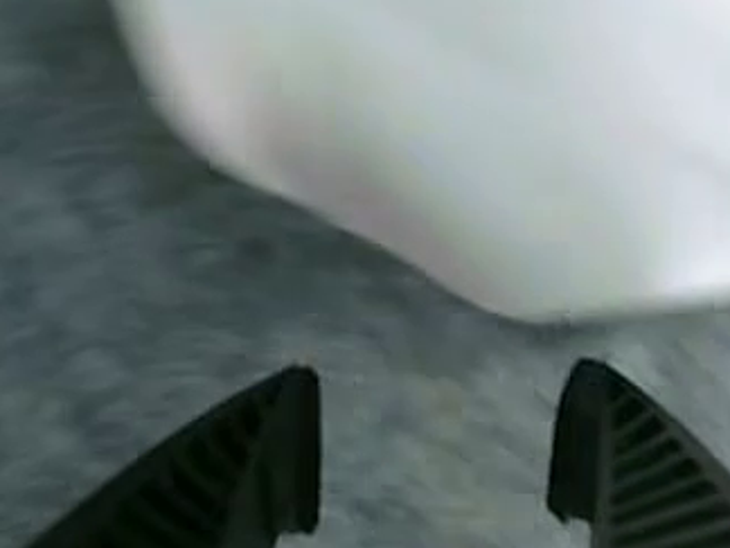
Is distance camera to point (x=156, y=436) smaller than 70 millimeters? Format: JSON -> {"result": false}
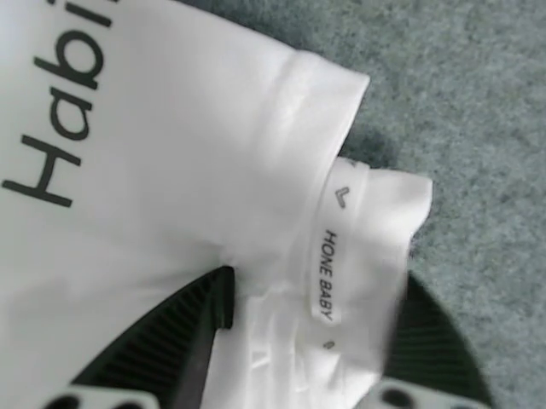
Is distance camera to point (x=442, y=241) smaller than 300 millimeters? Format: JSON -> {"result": true}
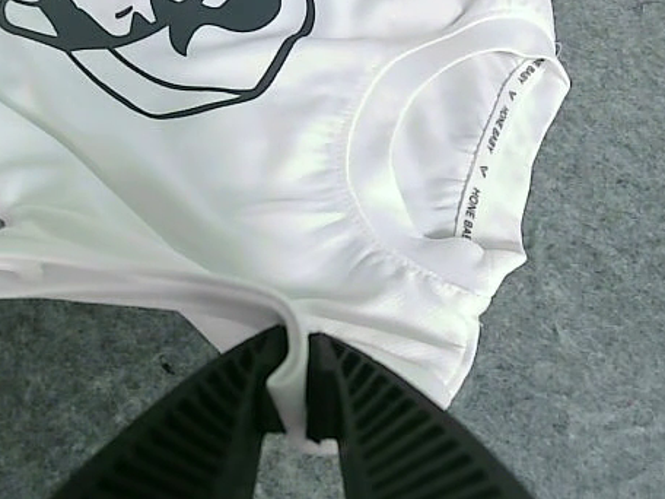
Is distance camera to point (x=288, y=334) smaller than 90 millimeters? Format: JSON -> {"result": false}
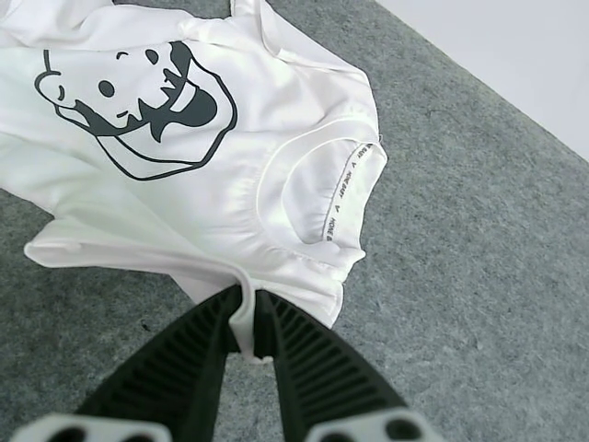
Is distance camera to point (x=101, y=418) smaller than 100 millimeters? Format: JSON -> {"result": true}
